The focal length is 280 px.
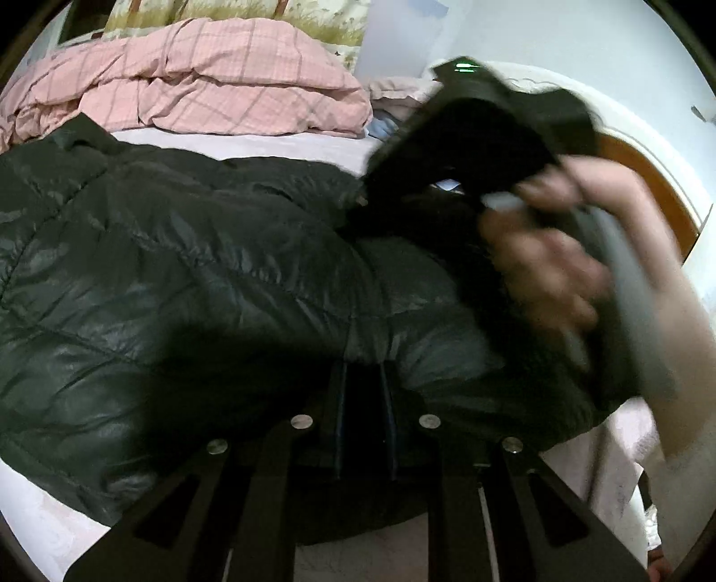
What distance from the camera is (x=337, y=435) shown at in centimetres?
7.4

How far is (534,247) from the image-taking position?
3.97 inches

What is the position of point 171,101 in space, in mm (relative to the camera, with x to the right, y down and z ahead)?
(-350, -373, 325)

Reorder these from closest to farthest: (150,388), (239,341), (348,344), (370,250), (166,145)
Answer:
1. (150,388)
2. (239,341)
3. (348,344)
4. (370,250)
5. (166,145)

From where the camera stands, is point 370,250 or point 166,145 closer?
point 370,250

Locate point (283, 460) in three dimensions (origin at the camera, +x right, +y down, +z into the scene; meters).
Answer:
(-0.019, 0.042, 0.061)

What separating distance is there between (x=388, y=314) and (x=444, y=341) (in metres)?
0.032

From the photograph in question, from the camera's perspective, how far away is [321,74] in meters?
0.435

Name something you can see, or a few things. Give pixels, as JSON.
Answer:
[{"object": "wooden headboard", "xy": [648, 188]}, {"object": "large black puffer jacket", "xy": [178, 286]}, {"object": "pink plaid duvet", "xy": [201, 85]}]

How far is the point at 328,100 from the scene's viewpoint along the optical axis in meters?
0.486

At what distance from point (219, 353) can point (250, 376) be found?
0.050 ft

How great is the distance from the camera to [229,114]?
0.381 m

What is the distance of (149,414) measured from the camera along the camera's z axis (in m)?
0.071

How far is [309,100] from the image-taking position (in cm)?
45.5

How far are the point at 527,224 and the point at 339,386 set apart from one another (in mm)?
108

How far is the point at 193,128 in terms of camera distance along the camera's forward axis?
35.4cm

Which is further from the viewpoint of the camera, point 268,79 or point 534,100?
point 268,79
